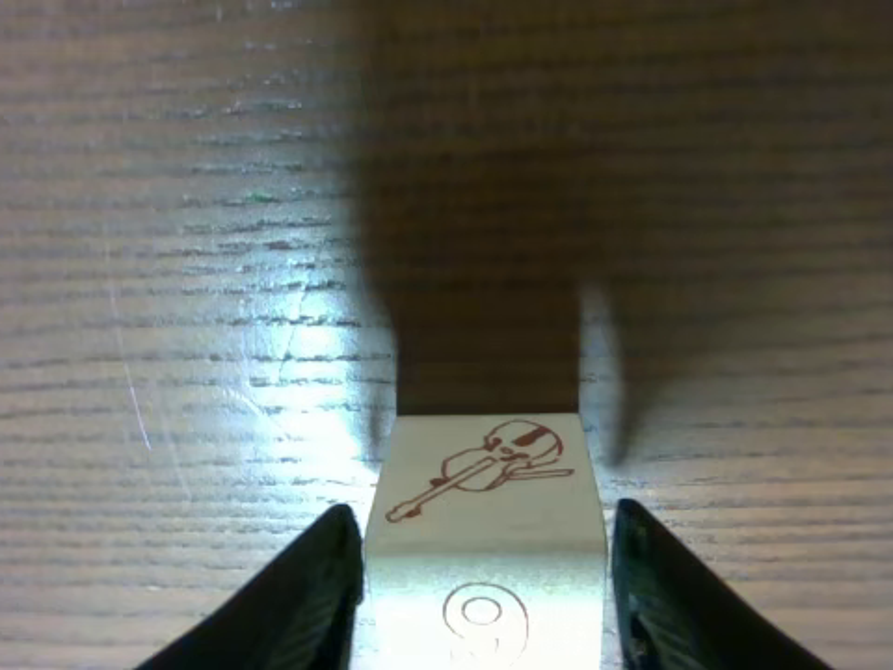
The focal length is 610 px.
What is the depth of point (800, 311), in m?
0.091
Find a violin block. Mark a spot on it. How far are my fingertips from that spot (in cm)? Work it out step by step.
Where the fingertips would meet: pixel (473, 554), depth ≈ 9.5 cm
Violin block: pixel (486, 542), depth ≈ 7.4 cm
Forward = object depth − fingertip depth = 7.4 − 9.5 = -2.1 cm
Right of the fingertips ≈ 0.2 cm
Down from the fingertips ≈ -0.9 cm
Distance = √(forward² + right² + down²) = √((-2.1)² + 0.2² + (-0.9)²) = 2.3 cm
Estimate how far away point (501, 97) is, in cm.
7.9
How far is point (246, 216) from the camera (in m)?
0.086
